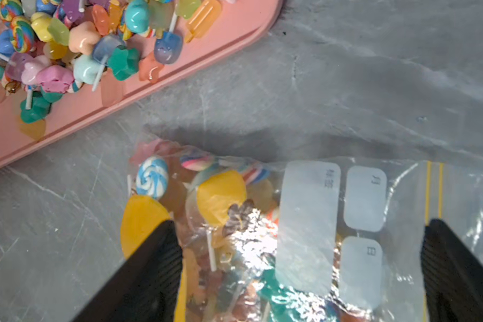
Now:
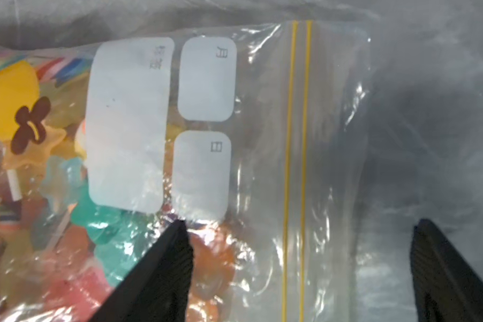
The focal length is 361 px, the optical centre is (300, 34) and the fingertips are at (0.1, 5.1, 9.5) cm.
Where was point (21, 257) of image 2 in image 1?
[223, 317]
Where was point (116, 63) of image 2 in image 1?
[299, 179]
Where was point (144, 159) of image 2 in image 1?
[319, 254]
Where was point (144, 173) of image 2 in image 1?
[318, 264]
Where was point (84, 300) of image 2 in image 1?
out of view
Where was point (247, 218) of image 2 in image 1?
[393, 311]
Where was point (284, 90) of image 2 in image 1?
[421, 213]
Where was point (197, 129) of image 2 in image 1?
[358, 236]
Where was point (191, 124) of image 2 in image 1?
[353, 231]
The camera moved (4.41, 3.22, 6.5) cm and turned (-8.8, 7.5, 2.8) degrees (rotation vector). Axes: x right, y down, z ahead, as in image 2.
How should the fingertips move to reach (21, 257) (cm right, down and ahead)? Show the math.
Same point in image 1: (223, 317)
Lens distortion: small
Without the rotation = (223, 317) rotated by (8.8, -7.5, -2.8) degrees = (194, 248)
Disparity in x = 194 - 21 = 173 px
Pixels from centre = 194 - 300 = -106 px
Depth = (focal length × move right - pixels from centre × move ahead) / disparity = (361 × 4.41 - (-106) × 6.5) / 173 = (1592.01 - (-689)) / 173 = 2281.01 / 173 = 13.2 cm
Right of the camera ≈ -10.2 cm
Down from the camera ≈ 7.6 cm
Offset = (right, down, depth) - fingertips = (-10.2, 7.6, 13.2) - (0.1, 5.1, 9.5) = (-10.3, 2.5, 3.7) cm
Between the fingers? no
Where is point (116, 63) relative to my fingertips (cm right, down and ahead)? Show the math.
Same point in image 1: (299, 179)
Lens distortion: small
Without the rotation = (299, 179) rotated by (8.8, -7.5, -2.8) degrees = (258, 120)
Disparity in x = 258 - 116 = 142 px
Pixels from centre = 258 - 300 = -42 px
Depth = (focal length × move right - pixels from centre × move ahead) / disparity = (361 × 4.41 - (-42) × 6.5) / 142 = (1592.01 - (-273)) / 142 = 1865.01 / 142 = 13.1 cm
Right of the camera = (x - centre x) × depth / focal length = (116 - 300) × 13.1 / 361 = -6.7 cm
Down from the camera = (y - centre y) × depth / focal length = (63 - 34) × 13.1 / 361 = 1.1 cm
Offset = (right, down, depth) - fingertips = (-6.7, 1.1, 13.1) - (0.1, 5.1, 9.5) = (-6.8, -4.0, 3.6) cm
Between the fingers? no
